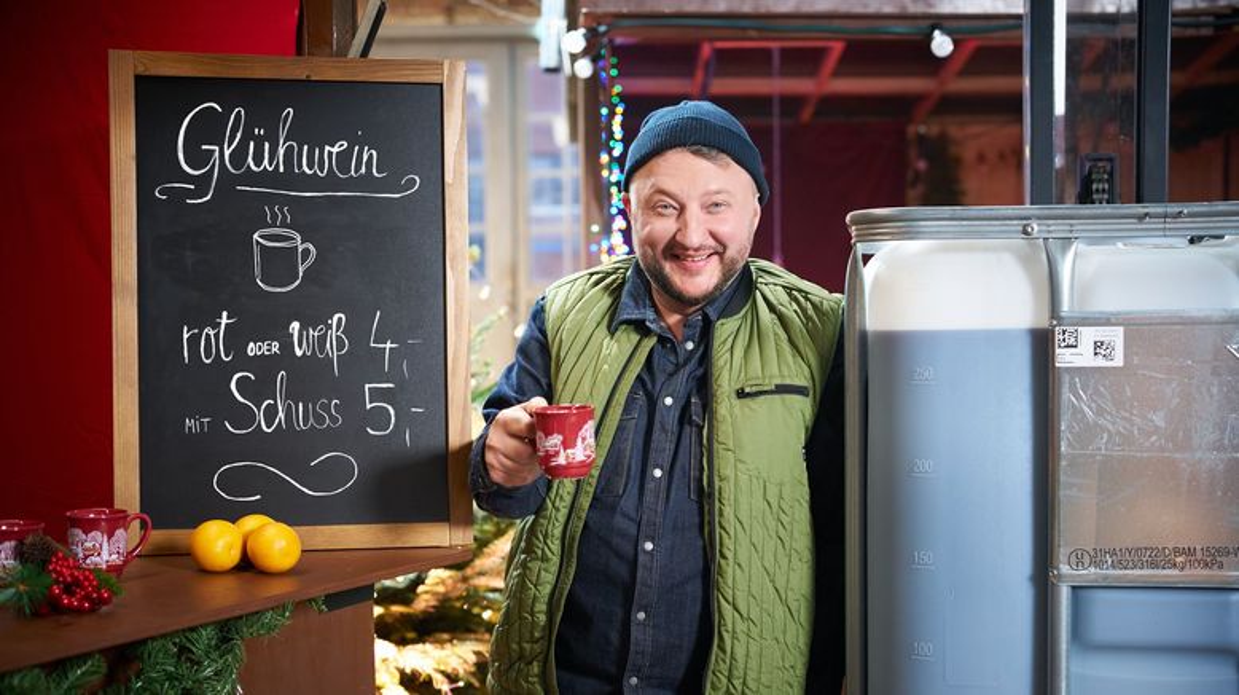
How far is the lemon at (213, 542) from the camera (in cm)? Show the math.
Opposite edges: (189, 545), (243, 545)
Real size ≈ 8.4 cm
Apparent size = 243 - 189 = 54 px
Focal length ≈ 1140 px
Distance = focal length × real size / apparent size = 1140 × 8.4 / 54 = 177.3 cm
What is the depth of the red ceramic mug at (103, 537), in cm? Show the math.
Opposite edges: (66, 530), (152, 530)
Real size ≈ 12.5 cm
Apparent size = 152 - 66 = 86 px
Distance = focal length × real size / apparent size = 1140 × 12.5 / 86 = 165.7 cm
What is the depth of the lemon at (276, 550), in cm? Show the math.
Opposite edges: (244, 547), (301, 547)
Real size ≈ 8.8 cm
Apparent size = 301 - 244 = 57 px
Distance = focal length × real size / apparent size = 1140 × 8.8 / 57 = 176.0 cm
